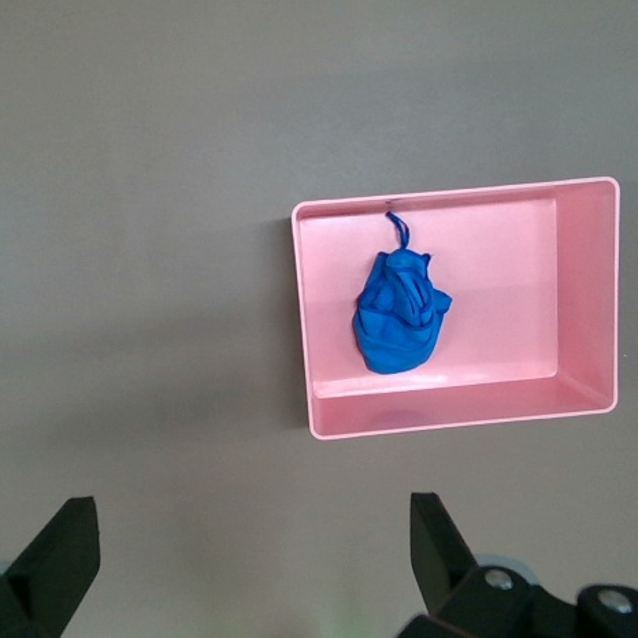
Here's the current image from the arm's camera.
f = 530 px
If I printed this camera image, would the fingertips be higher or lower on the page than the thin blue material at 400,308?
Lower.
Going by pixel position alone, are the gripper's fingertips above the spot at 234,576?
Yes.
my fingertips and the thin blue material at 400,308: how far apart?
44.6 centimeters.
